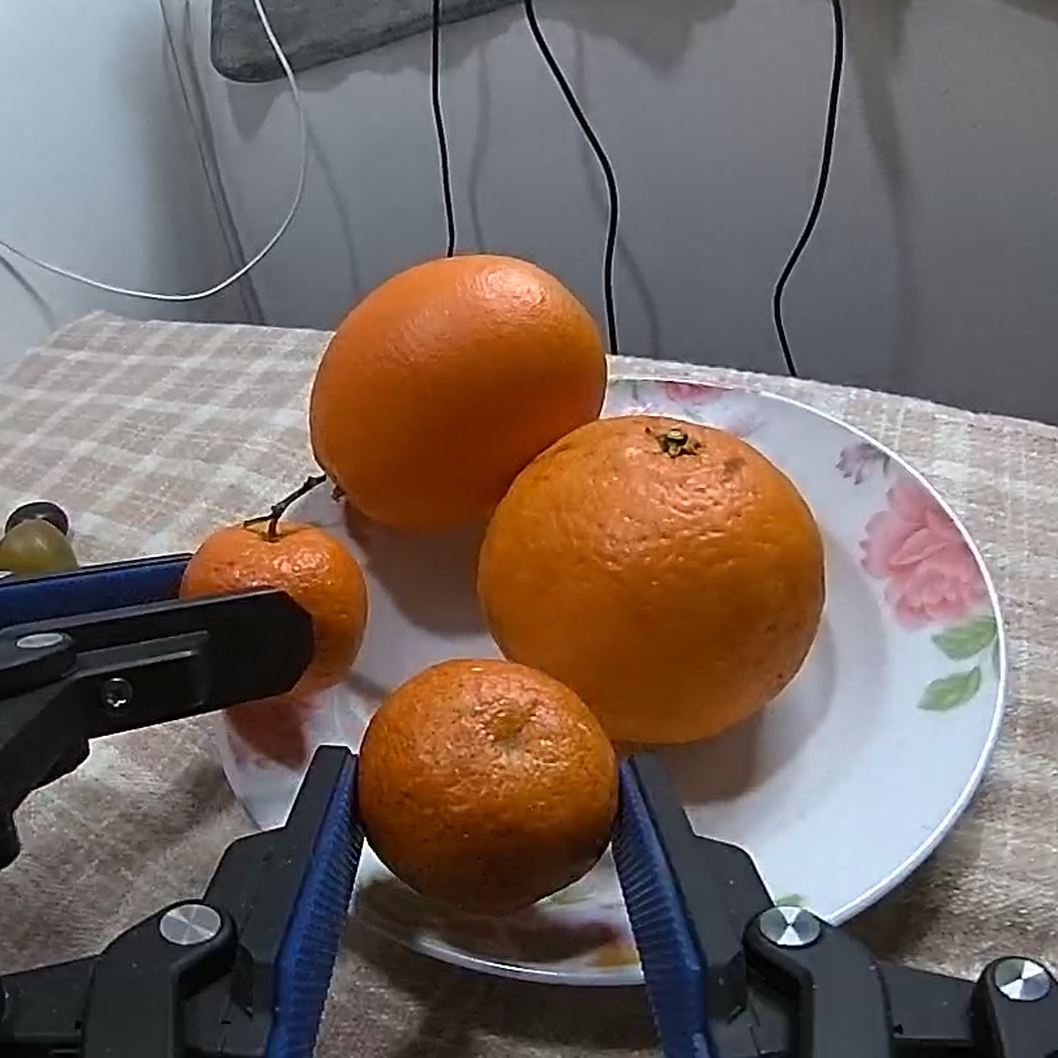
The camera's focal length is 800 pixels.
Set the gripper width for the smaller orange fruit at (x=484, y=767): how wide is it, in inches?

around 1.5 inches

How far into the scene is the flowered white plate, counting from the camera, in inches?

around 5.7 inches

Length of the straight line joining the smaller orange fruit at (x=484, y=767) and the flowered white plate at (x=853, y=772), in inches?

around 3.3 inches

